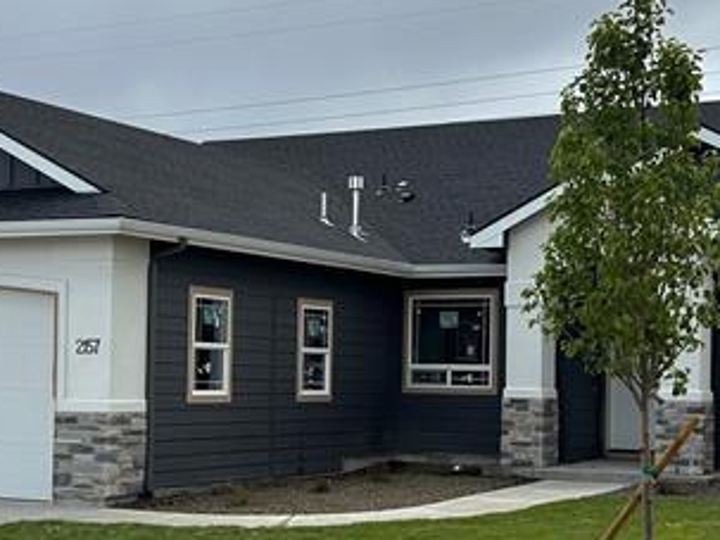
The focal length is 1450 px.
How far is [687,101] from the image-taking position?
8.78m

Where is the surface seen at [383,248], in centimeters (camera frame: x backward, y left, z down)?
(-2188, -36, -32)

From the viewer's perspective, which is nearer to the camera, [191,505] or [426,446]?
[191,505]

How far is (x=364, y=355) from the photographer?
2151 centimetres

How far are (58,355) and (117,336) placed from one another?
80cm

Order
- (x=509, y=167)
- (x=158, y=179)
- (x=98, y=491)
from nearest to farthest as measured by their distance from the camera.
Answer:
(x=98, y=491) < (x=158, y=179) < (x=509, y=167)

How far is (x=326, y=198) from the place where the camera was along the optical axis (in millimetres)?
23452

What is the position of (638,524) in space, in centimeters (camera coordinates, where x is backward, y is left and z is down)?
(-1418, -274, 251)

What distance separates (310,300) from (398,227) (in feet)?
12.5

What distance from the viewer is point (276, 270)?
1924 cm

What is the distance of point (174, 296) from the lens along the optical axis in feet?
56.0

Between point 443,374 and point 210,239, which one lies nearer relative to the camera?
point 210,239

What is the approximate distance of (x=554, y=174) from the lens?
29.3ft

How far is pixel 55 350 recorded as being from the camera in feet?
54.1

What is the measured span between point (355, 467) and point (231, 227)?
4.68 m

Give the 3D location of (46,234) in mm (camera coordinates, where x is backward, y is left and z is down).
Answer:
(-16090, 3477, -393)

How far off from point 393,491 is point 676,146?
33.4ft

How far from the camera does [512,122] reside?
86.8 feet

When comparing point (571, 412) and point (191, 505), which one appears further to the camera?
point (571, 412)

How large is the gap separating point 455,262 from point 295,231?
278 centimetres

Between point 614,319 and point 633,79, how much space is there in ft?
4.82

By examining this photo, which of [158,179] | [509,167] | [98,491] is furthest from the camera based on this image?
[509,167]

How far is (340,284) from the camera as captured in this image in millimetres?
20825
